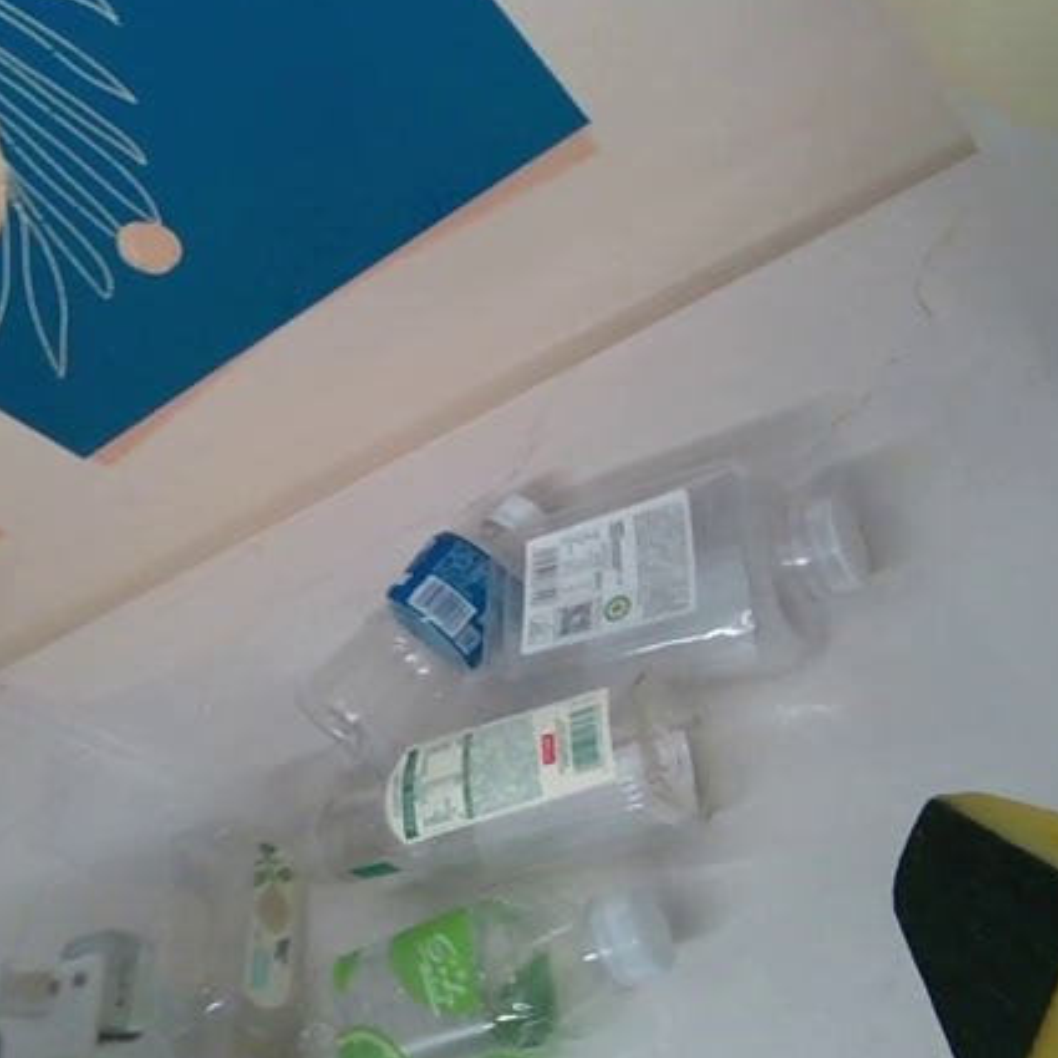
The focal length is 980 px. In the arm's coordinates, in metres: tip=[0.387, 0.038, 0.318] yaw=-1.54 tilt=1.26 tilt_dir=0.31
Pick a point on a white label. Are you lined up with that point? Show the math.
White label: at (608, 573)
Where the gripper would land, going straight down: below the picture
Error right in the picture ≈ -0.105 m
Error up in the picture ≈ 0.209 m
Picture right, in the arm's axes = (cos(yaw), sin(yaw)) = (cos(-1.54), sin(-1.54)) = (0.031, -1.000)
Picture up, in the arm's axes = (-sin(yaw), cos(yaw)) = (1.000, 0.031)
Move = error right × picture right + error up × picture up = -0.105 × (0.031, -1.000) + 0.209 × (1.000, 0.031) = (0.206, 0.111) m
Goal = tip + move = (0.387, 0.038) + (0.206, 0.111) = (0.593, 0.149) m
Distance to move = √(0.206² + 0.111²) = 0.234 m
Lined up (within 0.02 m)? 0.234 ≥ 0.02, so no
